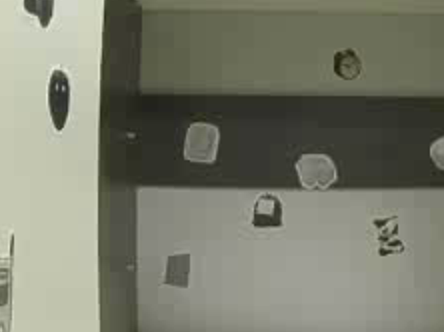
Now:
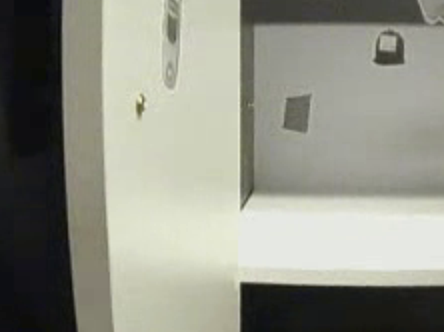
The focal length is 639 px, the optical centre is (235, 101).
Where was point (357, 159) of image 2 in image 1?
[234, 312]
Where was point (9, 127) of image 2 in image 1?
out of view
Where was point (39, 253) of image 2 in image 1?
out of view
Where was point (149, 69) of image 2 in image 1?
out of view
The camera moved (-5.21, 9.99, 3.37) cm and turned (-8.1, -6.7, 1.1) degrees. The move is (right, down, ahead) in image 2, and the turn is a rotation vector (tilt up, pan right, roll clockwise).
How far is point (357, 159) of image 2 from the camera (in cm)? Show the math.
In image 1: (234, 312)
Lens distortion: too large to triangulate
Depth by eye ~ 71.0 cm
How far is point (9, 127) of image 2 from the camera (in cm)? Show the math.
In image 1: out of view, so can't triangulate
Depth by eye ~ 87.1 cm
